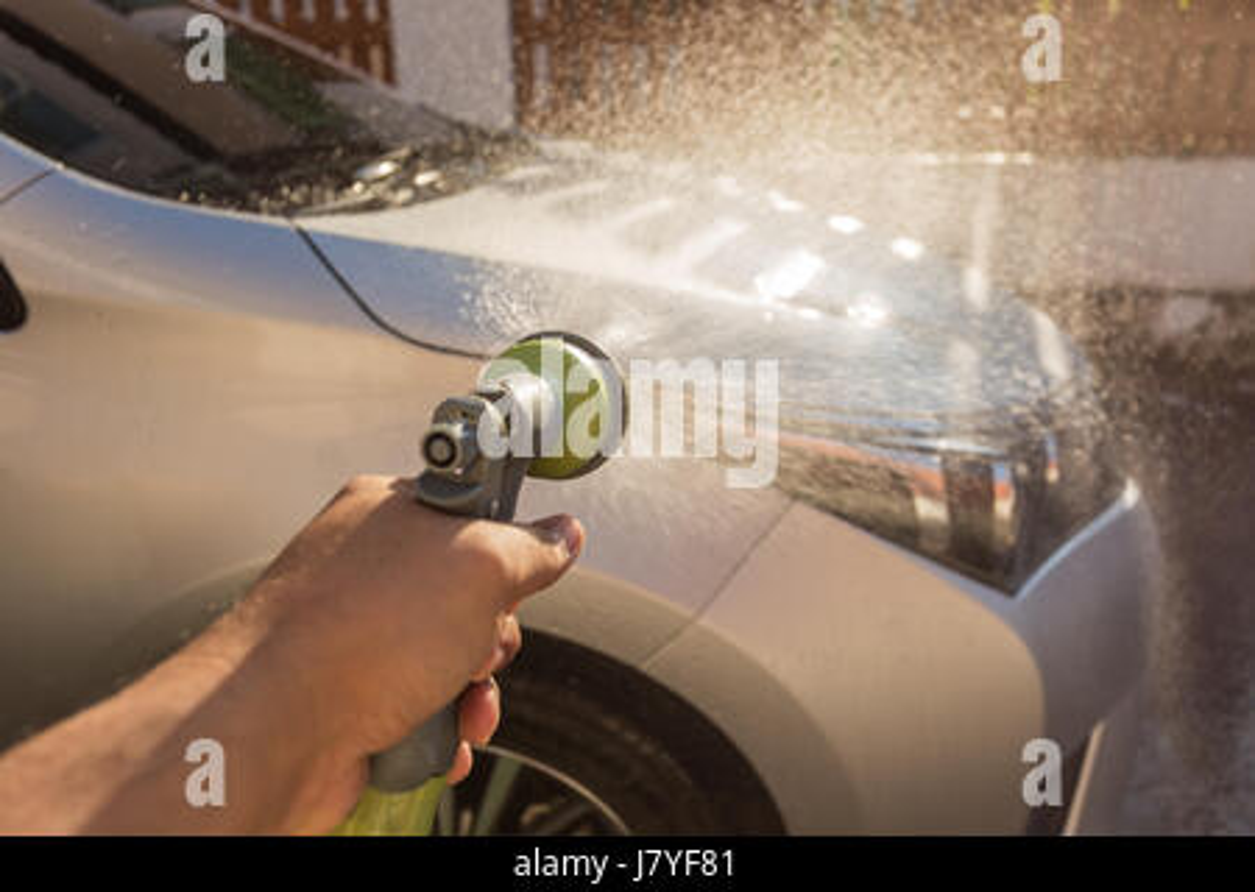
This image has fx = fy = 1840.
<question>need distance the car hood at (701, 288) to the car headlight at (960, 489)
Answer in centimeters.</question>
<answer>39.1 cm.</answer>
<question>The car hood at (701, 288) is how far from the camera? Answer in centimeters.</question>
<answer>221.4 cm.</answer>
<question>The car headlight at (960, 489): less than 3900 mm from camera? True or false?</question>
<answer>True.</answer>
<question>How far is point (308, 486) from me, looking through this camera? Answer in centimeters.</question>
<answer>203.9 cm.</answer>
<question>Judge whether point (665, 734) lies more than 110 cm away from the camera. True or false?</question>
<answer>True.</answer>
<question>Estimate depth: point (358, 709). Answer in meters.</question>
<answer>1.420 m.</answer>
